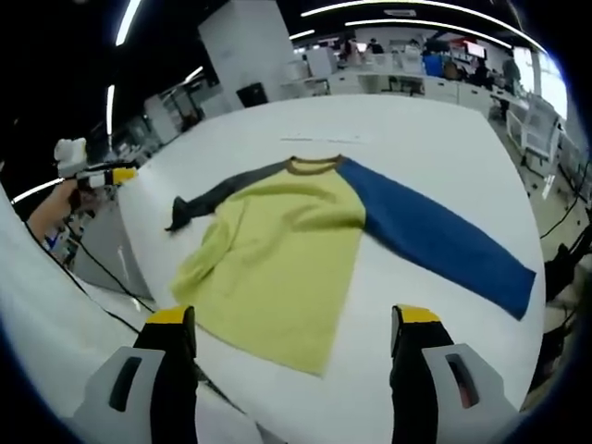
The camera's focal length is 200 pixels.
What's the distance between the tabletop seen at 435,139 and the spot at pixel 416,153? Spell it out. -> twelve centimetres
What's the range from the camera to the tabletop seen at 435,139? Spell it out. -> thirty-nine centimetres
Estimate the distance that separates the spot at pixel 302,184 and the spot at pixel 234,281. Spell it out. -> twenty-two centimetres
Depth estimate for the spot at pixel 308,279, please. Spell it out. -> twenty-four centimetres
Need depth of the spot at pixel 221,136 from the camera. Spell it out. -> ninety-three centimetres
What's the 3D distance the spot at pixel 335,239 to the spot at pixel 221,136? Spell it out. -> ninety-two centimetres
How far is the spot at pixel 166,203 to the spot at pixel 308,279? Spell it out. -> fifty-six centimetres
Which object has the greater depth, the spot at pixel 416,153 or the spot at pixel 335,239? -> the spot at pixel 416,153
